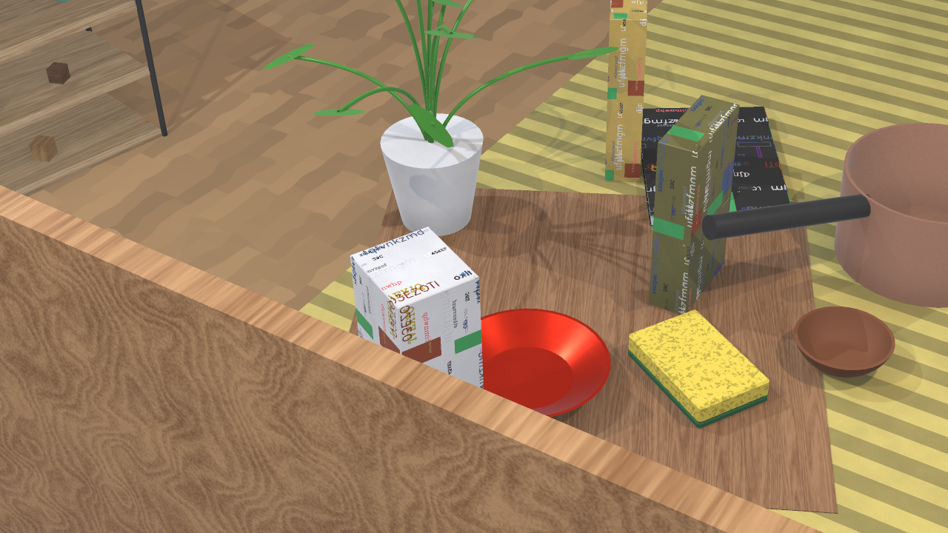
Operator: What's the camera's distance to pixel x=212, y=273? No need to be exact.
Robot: It's 242 cm away.
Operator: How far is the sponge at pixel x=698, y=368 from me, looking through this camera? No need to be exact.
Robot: Looks like 117 cm.
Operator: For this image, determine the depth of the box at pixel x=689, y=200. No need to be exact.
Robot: The box at pixel x=689, y=200 sits about 119 cm away.
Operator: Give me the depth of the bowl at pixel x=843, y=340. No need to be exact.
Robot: I'd estimate 122 cm.
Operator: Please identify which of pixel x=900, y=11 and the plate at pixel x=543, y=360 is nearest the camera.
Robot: The nearer one is the plate at pixel x=543, y=360.
